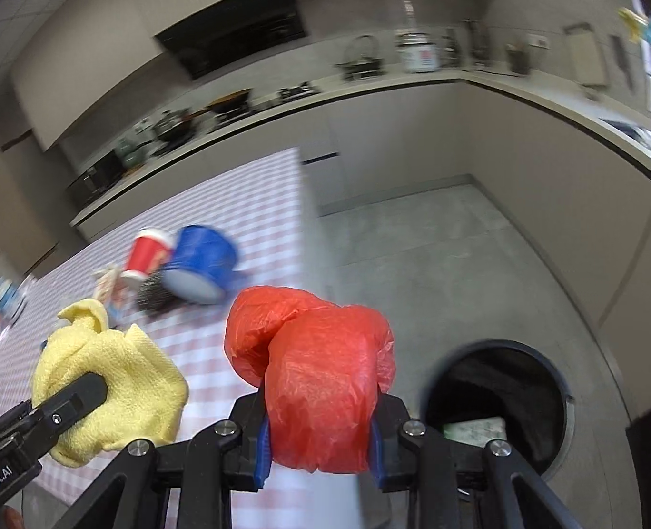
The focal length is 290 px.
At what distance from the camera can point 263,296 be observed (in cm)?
13.1

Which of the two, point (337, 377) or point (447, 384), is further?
point (447, 384)

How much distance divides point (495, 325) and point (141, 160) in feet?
8.376

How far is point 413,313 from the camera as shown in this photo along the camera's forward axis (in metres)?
1.231

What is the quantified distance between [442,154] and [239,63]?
1531 mm

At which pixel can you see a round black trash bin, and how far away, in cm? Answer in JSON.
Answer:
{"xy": [499, 397], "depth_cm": 41.6}

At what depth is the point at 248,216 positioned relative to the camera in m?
0.418

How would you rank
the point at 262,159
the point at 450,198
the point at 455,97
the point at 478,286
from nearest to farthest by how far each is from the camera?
1. the point at 262,159
2. the point at 478,286
3. the point at 455,97
4. the point at 450,198

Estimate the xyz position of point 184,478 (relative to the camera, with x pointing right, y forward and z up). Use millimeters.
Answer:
(-32, 48, -48)

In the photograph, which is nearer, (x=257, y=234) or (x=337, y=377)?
(x=337, y=377)

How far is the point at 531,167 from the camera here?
106.3 cm

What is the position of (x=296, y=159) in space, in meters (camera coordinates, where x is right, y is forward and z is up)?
(-0.055, 0.542, 0.205)

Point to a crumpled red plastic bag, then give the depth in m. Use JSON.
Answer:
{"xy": [314, 374], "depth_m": 0.085}

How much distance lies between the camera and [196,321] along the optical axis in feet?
0.921

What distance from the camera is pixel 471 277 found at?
1.284 meters

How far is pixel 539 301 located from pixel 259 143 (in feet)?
5.529

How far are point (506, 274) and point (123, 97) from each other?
2836 mm

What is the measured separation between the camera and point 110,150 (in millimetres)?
1887

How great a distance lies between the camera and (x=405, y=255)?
150.9cm
